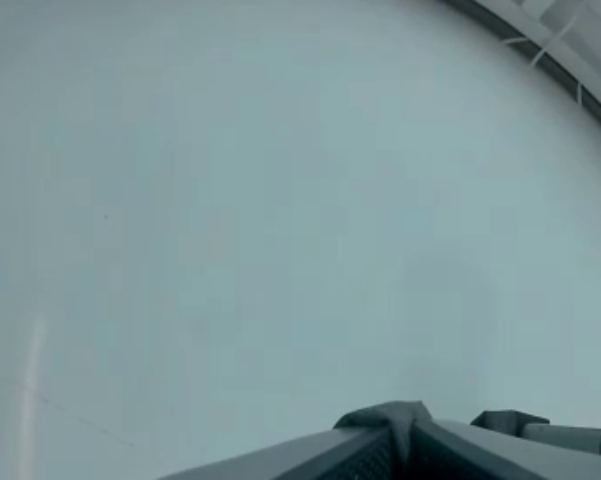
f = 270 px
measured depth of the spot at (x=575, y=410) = 0.346 metres
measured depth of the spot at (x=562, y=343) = 0.425 metres
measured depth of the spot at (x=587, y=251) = 0.555 metres
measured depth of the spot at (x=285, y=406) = 0.378 metres
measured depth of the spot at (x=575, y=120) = 0.847 metres
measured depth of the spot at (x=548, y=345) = 0.423 metres
